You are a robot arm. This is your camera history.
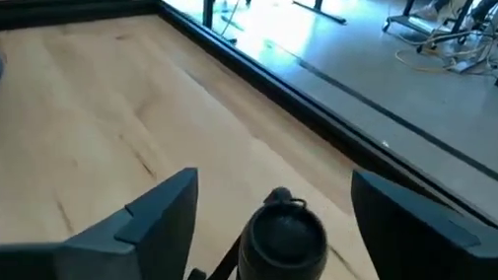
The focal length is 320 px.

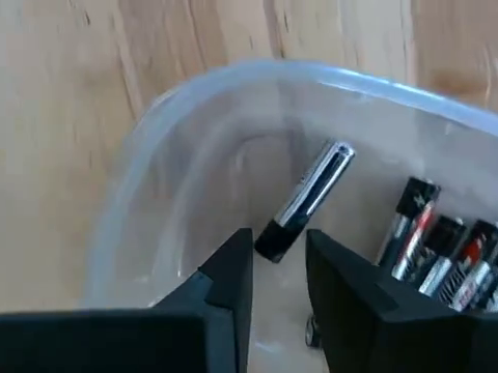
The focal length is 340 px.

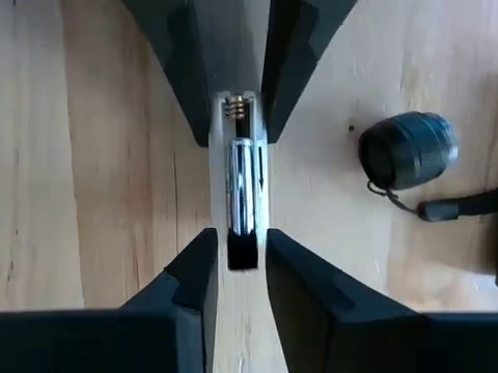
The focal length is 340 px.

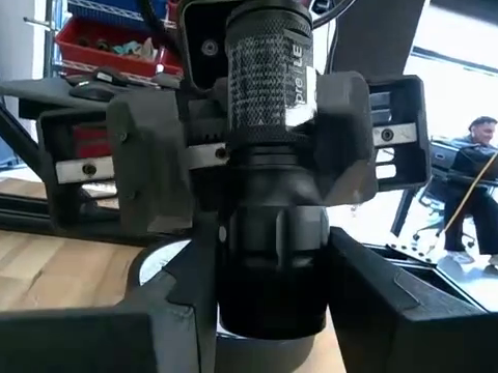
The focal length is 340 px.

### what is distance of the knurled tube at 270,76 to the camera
4.1 inches.

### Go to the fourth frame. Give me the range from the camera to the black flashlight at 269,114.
4.0 inches.

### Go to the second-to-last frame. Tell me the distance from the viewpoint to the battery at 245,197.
4.4 inches.

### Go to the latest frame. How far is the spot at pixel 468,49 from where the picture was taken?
129.7 inches.

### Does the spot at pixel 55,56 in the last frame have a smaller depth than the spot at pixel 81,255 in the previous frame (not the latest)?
No.

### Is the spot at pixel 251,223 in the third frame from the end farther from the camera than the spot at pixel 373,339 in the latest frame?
Yes.

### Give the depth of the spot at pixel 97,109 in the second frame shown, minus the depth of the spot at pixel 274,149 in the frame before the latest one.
-1.2 inches.

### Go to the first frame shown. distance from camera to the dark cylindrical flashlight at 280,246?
3.9 inches.

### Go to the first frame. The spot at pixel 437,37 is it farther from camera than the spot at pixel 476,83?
Yes.

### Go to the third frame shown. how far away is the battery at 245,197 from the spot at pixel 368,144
2.1 inches.

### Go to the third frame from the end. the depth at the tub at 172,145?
4.1 inches.

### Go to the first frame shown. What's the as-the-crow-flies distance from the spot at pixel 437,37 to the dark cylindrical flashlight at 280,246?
131.5 inches.

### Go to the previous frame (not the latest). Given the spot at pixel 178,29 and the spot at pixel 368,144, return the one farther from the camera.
The spot at pixel 368,144.

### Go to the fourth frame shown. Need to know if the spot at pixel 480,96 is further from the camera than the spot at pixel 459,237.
Yes.

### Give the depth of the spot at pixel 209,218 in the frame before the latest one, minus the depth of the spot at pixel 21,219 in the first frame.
-3.3 inches.

